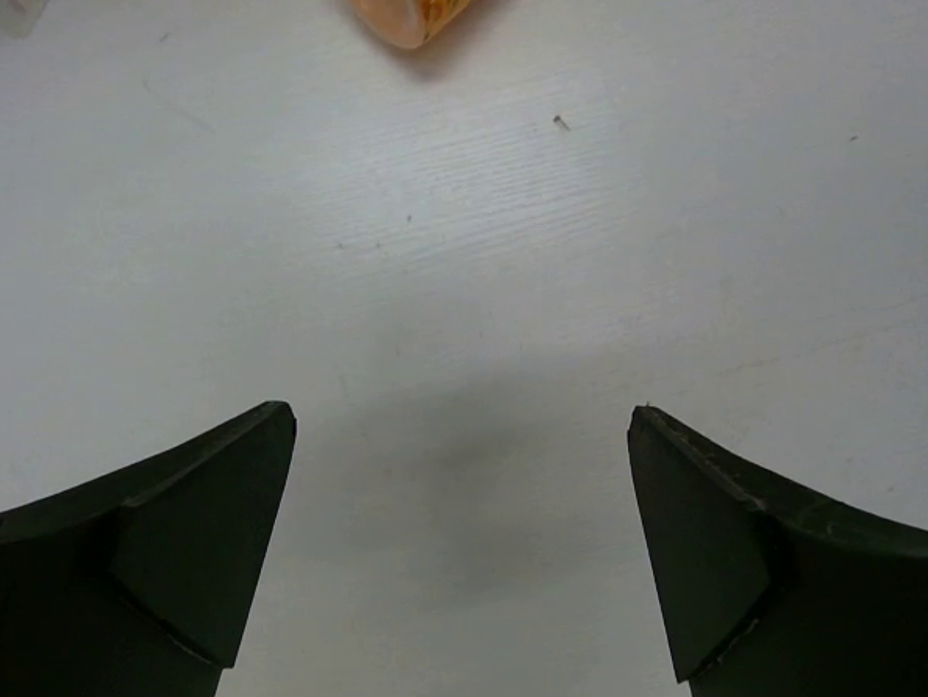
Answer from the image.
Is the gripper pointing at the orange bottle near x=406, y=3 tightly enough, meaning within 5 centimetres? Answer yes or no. Yes
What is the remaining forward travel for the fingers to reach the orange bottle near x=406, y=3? 0.182 metres
